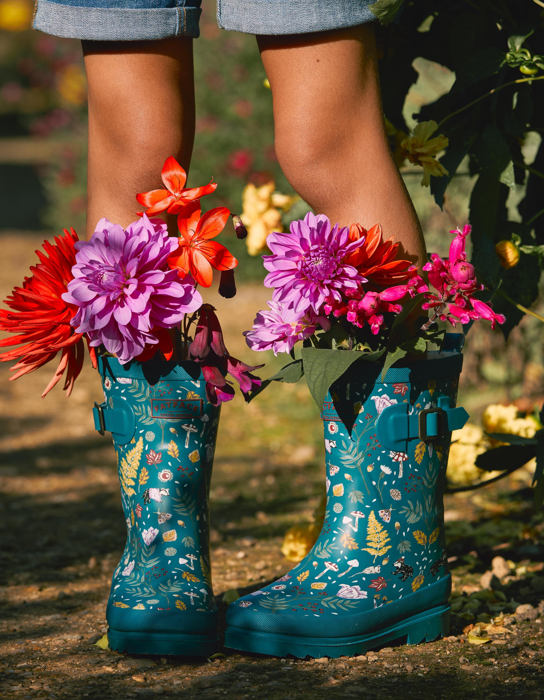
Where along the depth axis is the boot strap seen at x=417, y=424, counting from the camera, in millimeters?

1087 mm from the camera.

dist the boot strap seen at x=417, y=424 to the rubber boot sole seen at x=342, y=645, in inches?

8.5 in

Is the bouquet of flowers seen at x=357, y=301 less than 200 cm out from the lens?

yes

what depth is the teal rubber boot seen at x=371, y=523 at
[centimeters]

109.0 cm from the camera.

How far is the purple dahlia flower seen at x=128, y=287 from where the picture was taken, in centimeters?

Close to 105.6 cm.

